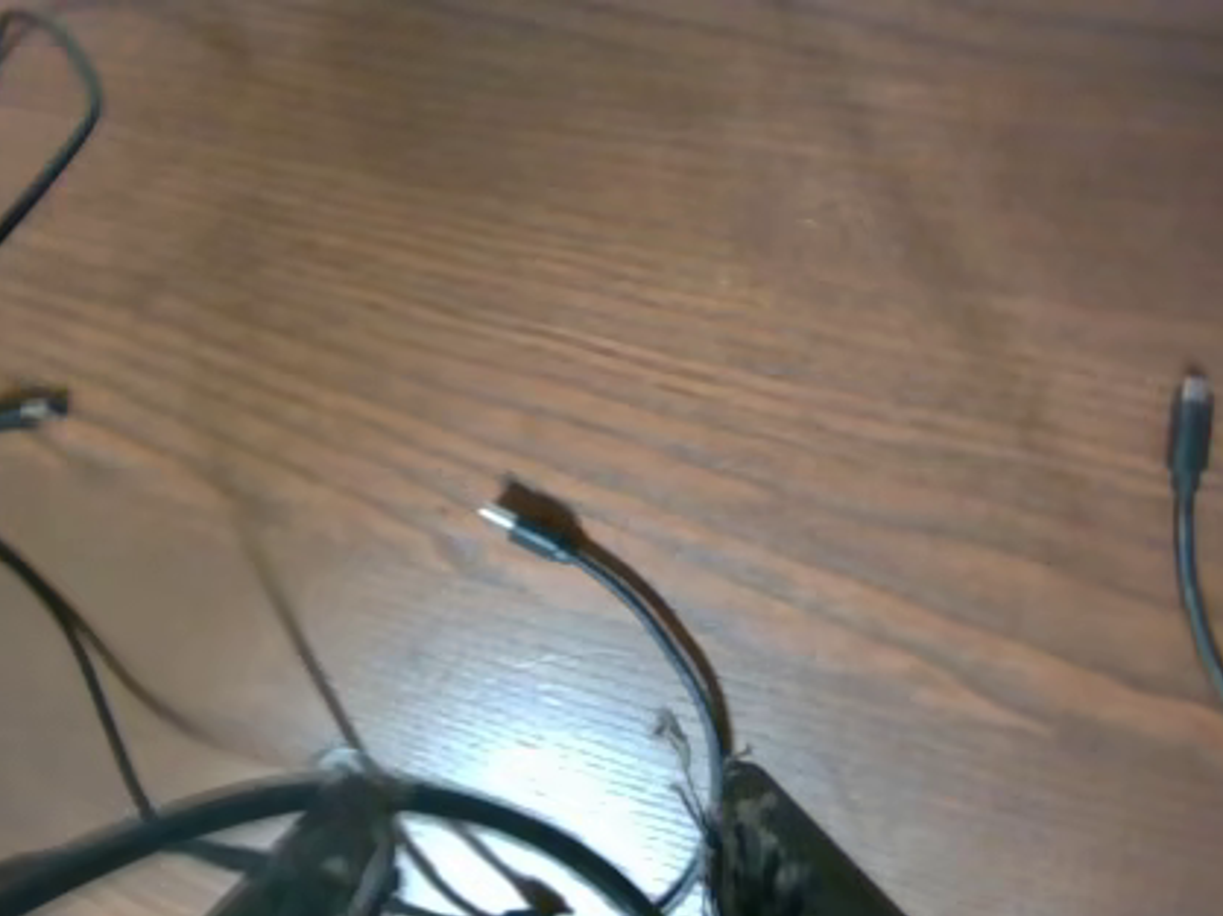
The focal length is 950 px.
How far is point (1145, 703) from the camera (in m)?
0.281
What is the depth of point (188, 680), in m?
0.377
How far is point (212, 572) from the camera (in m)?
0.372
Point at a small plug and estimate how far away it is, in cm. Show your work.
Location: (1189, 428)
Endpoints: (1185, 493), (1195, 373)
Span in pixels = sqrt((1195 - 1185)^2 + (493 - 373)^2) = 120 px
Real span: about 3.5 cm
Depth = focal length * real span / span in pixels = 950 * 3.5 / 120 = 27.7 cm
